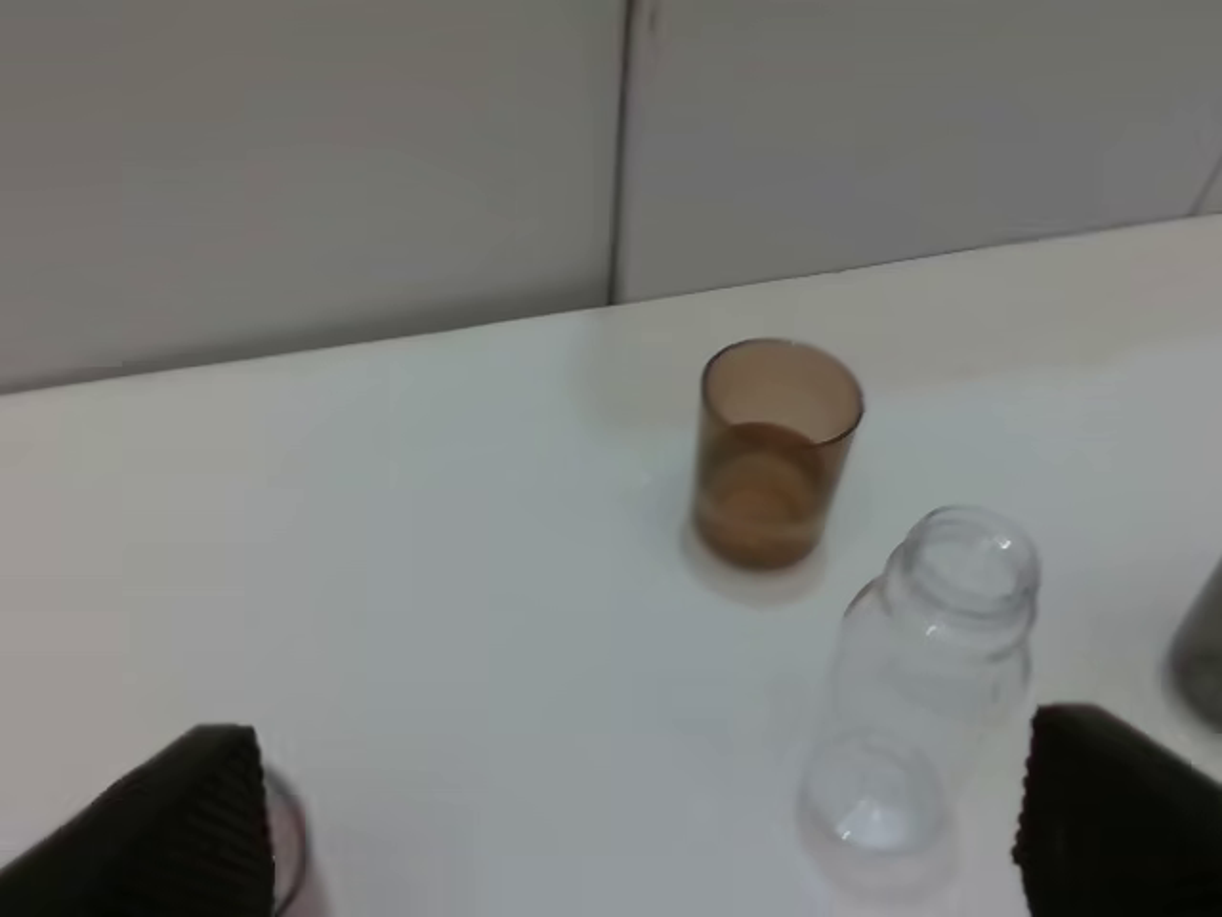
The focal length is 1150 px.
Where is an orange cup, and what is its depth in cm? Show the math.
Pixel: (778, 457)
Edge pixels: (770, 569), (786, 340)
Size in pixels = sqrt((786 - 770)**2 + (569 - 340)**2) = 230 px
True size ~ 10.0 cm
Distance = focal length * true size / size in pixels = 1150 * 10.0 / 230 = 50.0 cm
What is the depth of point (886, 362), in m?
0.616
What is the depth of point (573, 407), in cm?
56.9
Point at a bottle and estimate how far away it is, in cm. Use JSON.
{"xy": [927, 698], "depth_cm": 35.3}
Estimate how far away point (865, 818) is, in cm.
42.8
